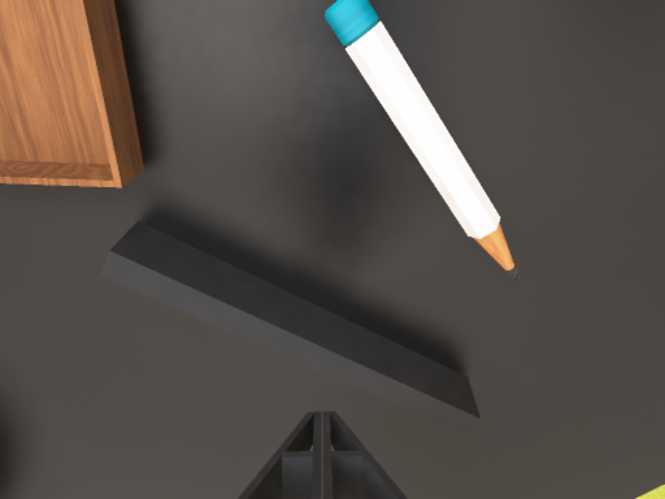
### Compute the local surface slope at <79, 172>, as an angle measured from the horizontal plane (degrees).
90°

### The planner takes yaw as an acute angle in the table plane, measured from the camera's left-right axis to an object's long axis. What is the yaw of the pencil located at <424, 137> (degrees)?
54°

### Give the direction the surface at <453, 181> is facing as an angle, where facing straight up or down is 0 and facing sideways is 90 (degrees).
1°

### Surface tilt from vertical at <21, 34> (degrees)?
90°

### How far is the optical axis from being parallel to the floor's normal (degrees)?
29°

